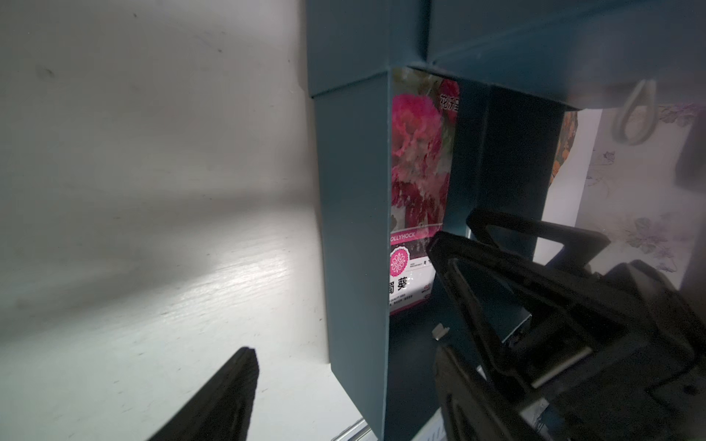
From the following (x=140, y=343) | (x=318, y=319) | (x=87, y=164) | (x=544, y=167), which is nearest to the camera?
(x=87, y=164)

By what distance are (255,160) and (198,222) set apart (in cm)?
3.9

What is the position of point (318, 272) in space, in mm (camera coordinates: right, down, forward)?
(-20, 34, 165)

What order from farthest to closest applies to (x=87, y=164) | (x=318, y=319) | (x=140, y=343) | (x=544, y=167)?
1. (x=544, y=167)
2. (x=318, y=319)
3. (x=140, y=343)
4. (x=87, y=164)

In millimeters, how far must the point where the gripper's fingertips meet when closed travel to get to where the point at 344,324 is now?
62

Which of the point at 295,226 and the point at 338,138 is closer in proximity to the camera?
the point at 338,138

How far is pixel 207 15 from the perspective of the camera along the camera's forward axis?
0.336ft

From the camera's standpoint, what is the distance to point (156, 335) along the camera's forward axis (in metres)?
0.118

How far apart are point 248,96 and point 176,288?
0.093m

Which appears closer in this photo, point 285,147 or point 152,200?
point 152,200

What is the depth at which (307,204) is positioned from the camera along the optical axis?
149 mm

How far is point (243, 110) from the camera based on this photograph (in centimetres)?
11.8

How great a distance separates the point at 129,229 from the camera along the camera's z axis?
0.340 ft

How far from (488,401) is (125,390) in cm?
15.4

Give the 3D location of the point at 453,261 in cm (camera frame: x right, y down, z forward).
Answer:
(6.4, 2.5, 15.1)

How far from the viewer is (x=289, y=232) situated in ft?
0.481

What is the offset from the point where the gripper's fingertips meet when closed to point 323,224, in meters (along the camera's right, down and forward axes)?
(-0.016, -0.046, 0.059)

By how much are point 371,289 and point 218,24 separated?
130 millimetres

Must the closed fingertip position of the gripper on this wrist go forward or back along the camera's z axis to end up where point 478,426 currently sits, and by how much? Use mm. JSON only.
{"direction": "back", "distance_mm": 26}

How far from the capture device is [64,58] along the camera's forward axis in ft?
0.274

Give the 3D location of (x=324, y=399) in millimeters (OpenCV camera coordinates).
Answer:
(-20, 135, 195)

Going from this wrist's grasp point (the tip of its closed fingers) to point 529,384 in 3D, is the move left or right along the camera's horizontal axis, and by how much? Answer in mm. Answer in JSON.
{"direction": "right", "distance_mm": 84}

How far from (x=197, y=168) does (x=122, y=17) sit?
54mm

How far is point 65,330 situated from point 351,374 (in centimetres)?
14.1

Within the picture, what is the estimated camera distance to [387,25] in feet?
0.254

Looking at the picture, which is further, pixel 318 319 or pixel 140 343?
pixel 318 319

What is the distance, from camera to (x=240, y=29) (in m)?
0.110
